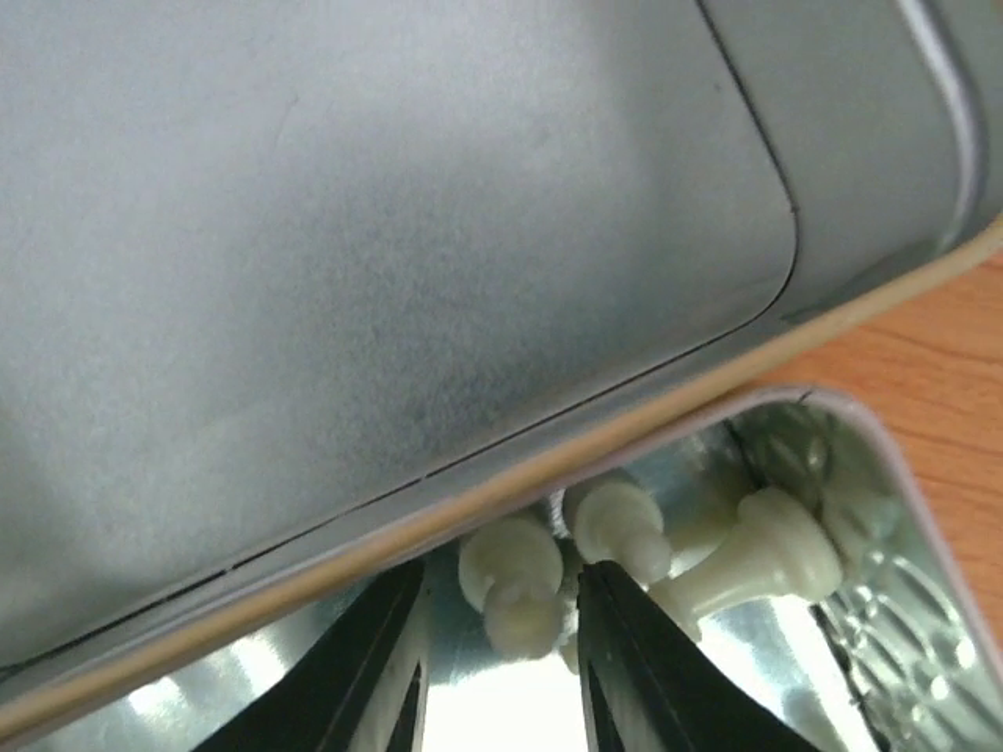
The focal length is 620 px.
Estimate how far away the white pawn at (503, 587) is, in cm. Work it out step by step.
True size ~ 1.6 cm
Edges: (463, 589), (560, 585)
Size in pixels = sqrt((560 - 463)**2 + (589 - 585)**2) = 97 px
Distance from the camera = focal length * true size / size in pixels = 620 * 1.6 / 97 = 10.2 cm
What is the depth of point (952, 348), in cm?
12.1
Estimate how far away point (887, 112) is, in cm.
8.6
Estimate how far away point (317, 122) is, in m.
0.12
